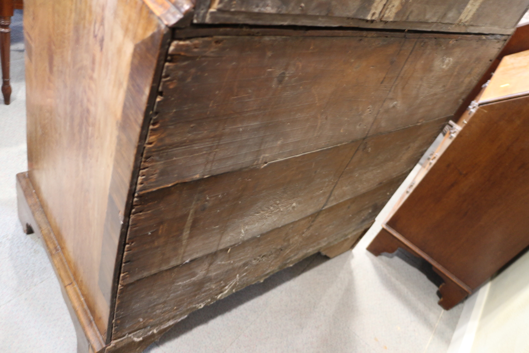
Between the bureau back panel seen at (277, 153) and the horizontal wooden plank seen at (299, 96), the distance is 14.5cm.
The bureau back panel seen at (277, 153) sits 98.8cm from the camera.
The direct distance between the point at (241, 82) and the point at (165, 79) works out to 14.1cm.
A string stretched from the point at (134, 38) to the point at (209, 118) would measure 17.6cm.
The scene depth at the horizontal wooden plank seen at (299, 96) is 89.8cm.
